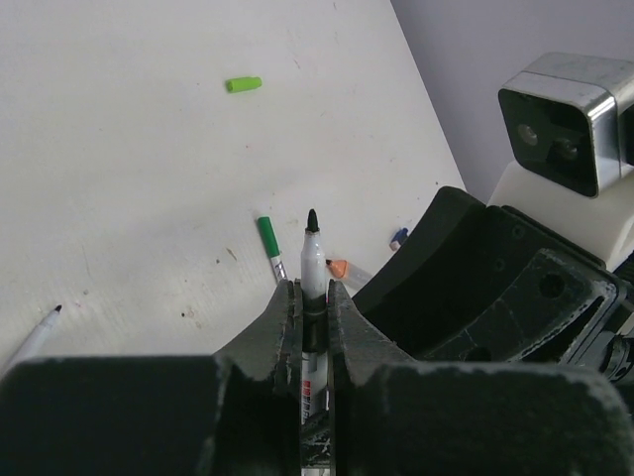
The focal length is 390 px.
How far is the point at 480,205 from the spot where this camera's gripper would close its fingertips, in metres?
0.077

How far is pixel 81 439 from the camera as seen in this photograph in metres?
0.030

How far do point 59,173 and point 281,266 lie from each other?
0.203 meters

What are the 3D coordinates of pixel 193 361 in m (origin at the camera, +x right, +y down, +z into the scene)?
(-0.011, 0.011, 0.034)

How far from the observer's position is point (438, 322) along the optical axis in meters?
0.179

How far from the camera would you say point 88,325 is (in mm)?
282

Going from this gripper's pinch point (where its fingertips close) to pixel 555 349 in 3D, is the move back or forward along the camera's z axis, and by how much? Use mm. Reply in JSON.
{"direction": "back", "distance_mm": 26}

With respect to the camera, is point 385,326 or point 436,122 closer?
point 385,326

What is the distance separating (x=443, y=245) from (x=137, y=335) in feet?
0.814

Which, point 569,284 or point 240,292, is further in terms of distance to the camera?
point 240,292

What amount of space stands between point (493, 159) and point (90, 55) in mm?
619

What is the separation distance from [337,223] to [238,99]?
17.8 centimetres

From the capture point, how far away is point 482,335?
5.27 inches

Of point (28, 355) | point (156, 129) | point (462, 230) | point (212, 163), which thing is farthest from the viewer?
point (212, 163)

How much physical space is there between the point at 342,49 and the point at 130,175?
0.366 m

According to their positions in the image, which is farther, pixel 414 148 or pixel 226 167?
pixel 414 148

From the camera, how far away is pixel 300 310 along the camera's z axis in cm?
11.3

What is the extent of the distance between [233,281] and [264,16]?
0.323m

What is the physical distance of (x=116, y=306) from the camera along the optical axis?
29.6cm

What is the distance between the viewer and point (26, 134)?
281 mm

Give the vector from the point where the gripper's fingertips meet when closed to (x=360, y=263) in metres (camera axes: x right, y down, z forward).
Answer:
(0.052, 0.008, 0.330)

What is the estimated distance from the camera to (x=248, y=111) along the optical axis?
41.7 cm

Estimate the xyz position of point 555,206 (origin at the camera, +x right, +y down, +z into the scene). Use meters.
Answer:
(0.095, -0.014, 0.154)

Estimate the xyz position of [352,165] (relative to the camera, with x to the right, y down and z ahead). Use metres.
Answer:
(0.045, -0.100, 0.508)

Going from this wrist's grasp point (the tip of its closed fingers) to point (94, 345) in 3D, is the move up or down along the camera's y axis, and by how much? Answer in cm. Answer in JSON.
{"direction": "down", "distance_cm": 5.8}

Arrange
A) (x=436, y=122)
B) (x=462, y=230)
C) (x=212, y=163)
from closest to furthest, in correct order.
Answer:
(x=462, y=230) < (x=212, y=163) < (x=436, y=122)

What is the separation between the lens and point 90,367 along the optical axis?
0.109 feet
